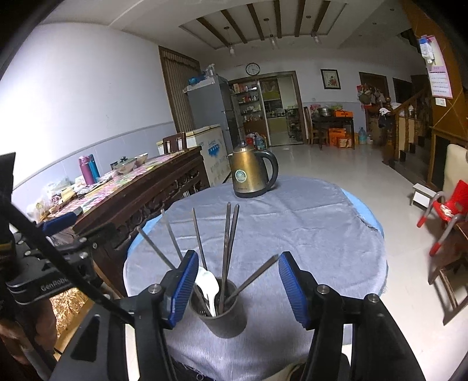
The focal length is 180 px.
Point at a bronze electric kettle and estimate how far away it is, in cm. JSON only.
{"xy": [253, 174], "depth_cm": 71.9}
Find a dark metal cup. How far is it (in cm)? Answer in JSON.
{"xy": [224, 318], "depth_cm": 24.0}
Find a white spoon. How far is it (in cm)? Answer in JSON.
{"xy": [208, 283], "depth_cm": 26.9}
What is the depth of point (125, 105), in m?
1.599
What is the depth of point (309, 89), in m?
3.435
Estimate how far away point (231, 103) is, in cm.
325.7
